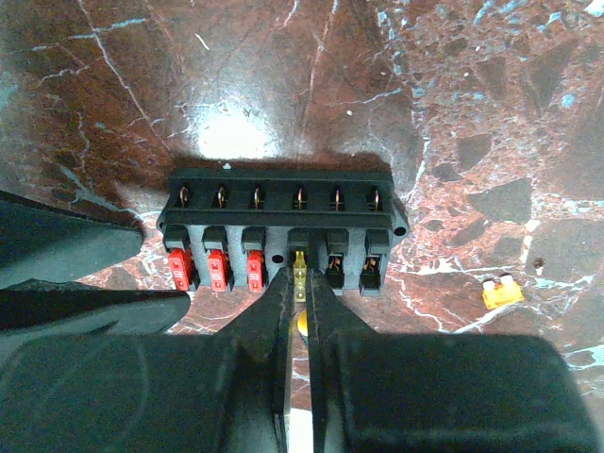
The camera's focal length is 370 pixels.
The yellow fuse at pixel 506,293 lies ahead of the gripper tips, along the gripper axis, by 17 mm.
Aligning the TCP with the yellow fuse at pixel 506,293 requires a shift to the right.
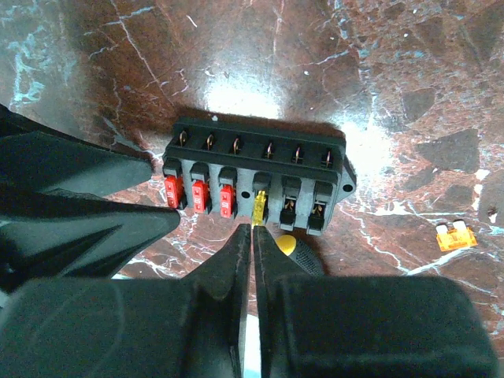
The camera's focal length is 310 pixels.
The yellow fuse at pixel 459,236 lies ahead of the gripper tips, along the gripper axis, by 12 mm.
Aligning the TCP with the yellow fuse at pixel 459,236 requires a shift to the right.
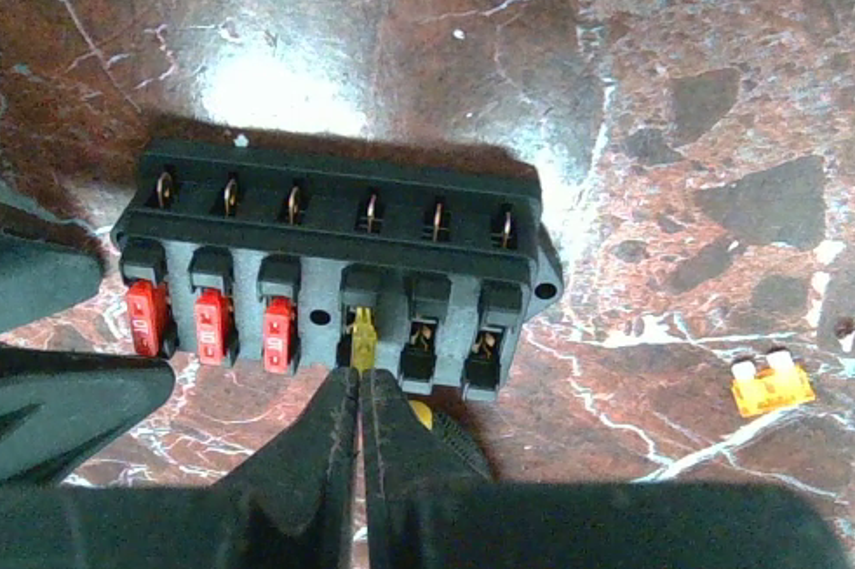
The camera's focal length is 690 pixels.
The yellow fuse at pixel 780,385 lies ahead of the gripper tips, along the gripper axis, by 17 mm.
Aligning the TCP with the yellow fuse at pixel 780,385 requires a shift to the right.
